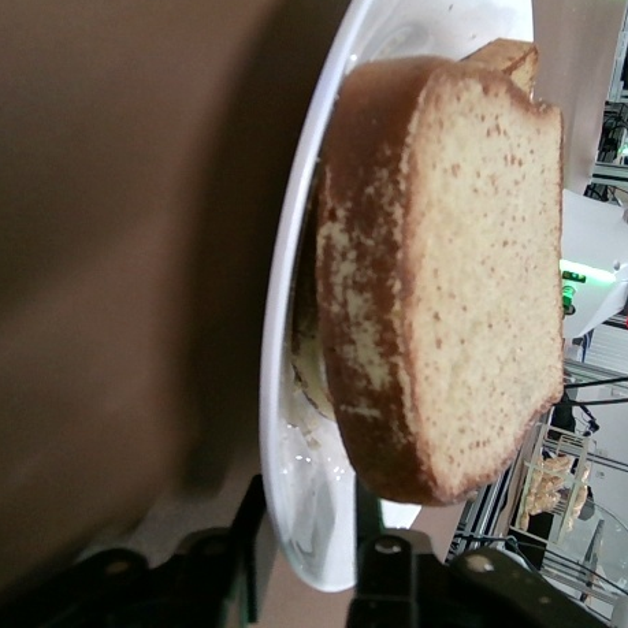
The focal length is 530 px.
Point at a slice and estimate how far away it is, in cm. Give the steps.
Location: (441, 214)
Edge pixels: (439, 59), (439, 504)
Apparent size = 504 − 59 = 445 px
True size ≈ 9.0 cm
Distance from the camera = focal length × true size ÷ apparent size = 530 × 9.0 ÷ 445 = 10.7 cm
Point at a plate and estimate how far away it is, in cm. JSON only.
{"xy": [404, 12], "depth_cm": 13.7}
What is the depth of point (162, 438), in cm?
12.1
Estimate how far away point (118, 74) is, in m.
0.092
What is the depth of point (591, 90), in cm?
82.6
